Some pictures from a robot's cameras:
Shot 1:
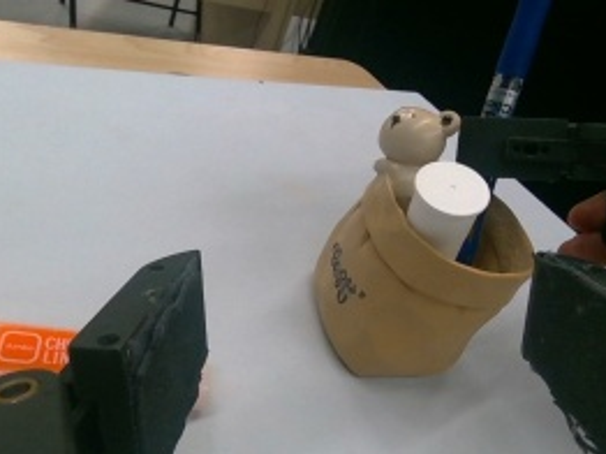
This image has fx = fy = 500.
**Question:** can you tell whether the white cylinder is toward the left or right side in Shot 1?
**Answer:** right

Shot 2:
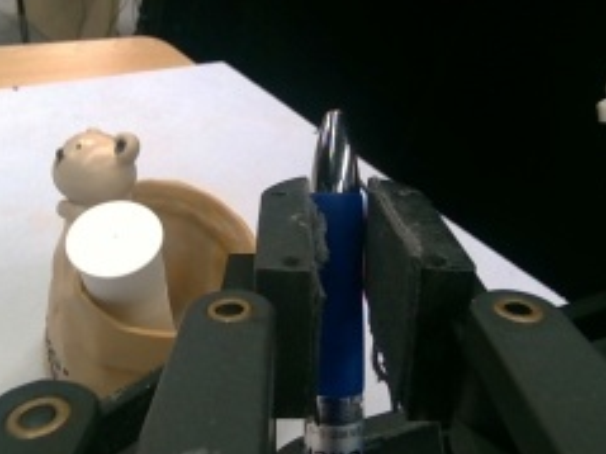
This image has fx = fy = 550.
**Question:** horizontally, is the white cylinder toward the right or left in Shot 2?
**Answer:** left

